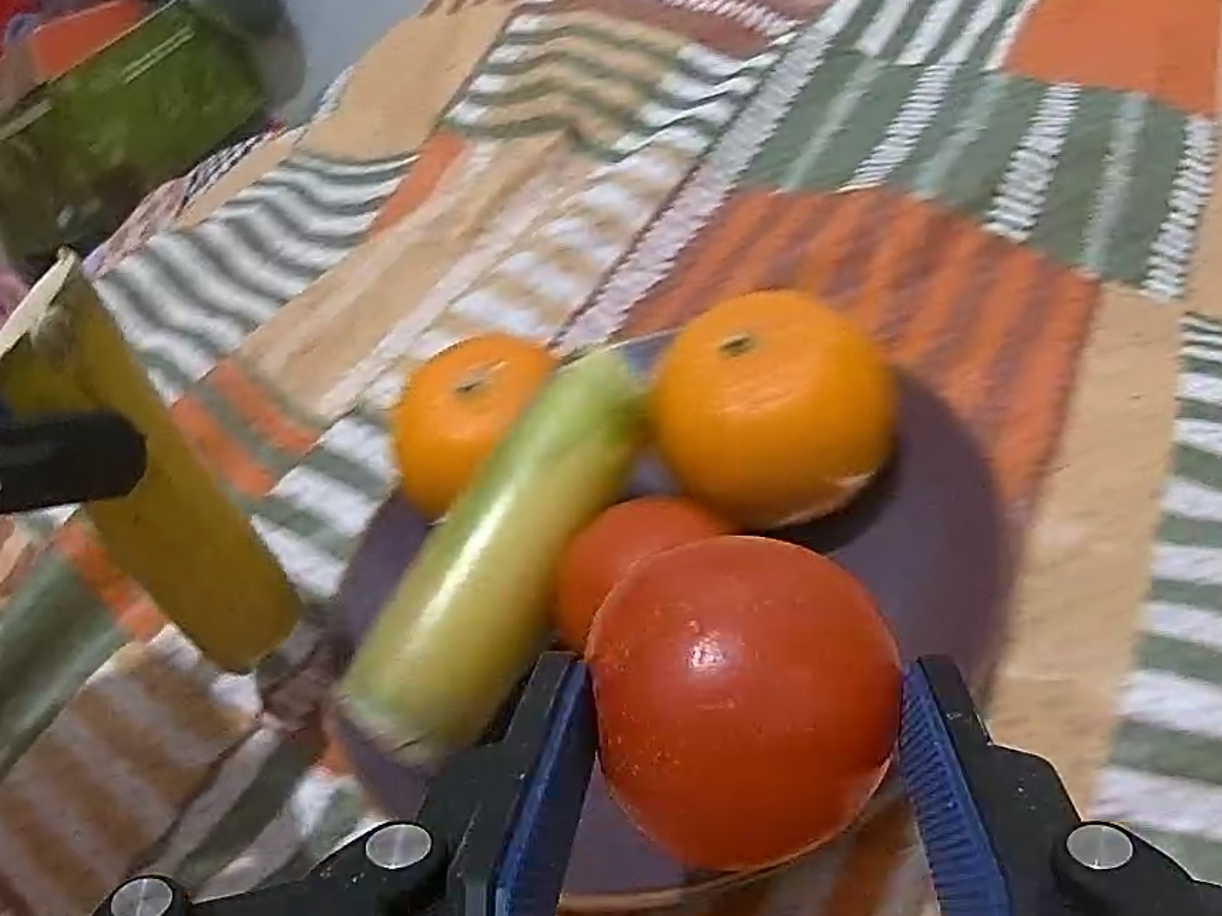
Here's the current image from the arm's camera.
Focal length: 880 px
[request] If the plate seen at (952, 479) were pushed to the right in the image, would it end up nearer the photo's centre?
[reply] no
[request] If the robot turns its camera a little to the right, does the plate seen at (952, 479) move toward the middle of the view?
[reply] yes
